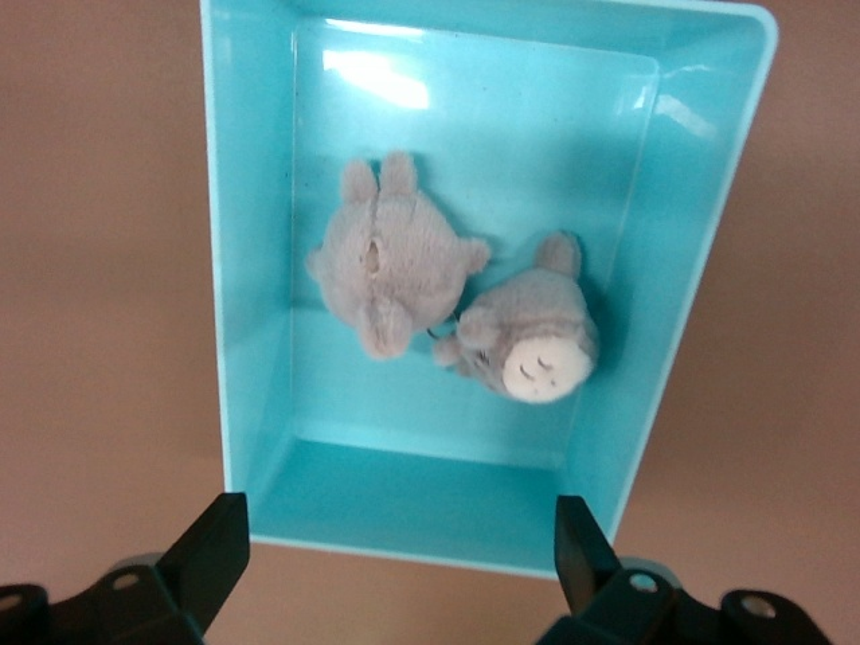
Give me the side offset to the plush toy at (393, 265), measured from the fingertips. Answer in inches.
0.5 in to the left, roughly.
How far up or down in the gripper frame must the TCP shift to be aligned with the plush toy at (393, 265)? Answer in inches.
The up/down move of the end effector in its own frame that lines it up with the plush toy at (393, 265) is 3.4 in up.
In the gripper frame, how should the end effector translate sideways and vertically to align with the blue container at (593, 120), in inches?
It's 4.3 in to the right and 6.9 in up.
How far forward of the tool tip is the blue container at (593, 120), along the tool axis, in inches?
Still 6.8 in.
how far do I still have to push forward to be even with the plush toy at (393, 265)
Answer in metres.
Around 0.135 m to go.
